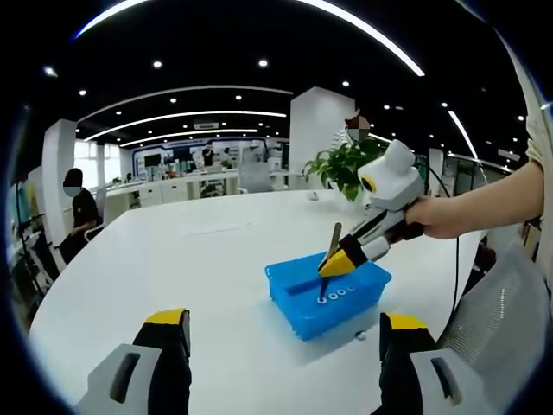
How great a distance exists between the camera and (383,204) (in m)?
0.21

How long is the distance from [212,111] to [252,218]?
437.3 cm

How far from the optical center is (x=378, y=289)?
0.772 feet

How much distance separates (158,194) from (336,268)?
2.64 meters

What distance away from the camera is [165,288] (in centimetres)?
27.0

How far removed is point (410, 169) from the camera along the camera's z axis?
0.17 meters

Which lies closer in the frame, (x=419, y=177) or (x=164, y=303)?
(x=419, y=177)

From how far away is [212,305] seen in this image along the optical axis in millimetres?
251

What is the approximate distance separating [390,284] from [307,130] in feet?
10.48

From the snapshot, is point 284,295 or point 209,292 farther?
point 209,292

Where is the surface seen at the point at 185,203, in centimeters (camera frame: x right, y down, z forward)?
(-56.4, -11.7, 90.1)

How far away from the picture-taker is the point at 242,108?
3.87 m

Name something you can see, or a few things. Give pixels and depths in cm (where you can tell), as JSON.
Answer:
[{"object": "container", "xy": [302, 311]}, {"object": "washers", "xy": [335, 296], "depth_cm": 27.7}]

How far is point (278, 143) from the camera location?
4735mm

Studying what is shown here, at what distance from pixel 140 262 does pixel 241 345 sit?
340 millimetres

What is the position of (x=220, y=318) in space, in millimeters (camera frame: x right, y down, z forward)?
(-95, 137, 228)

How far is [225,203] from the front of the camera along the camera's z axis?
35.02 inches

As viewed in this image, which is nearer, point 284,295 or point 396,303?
point 284,295
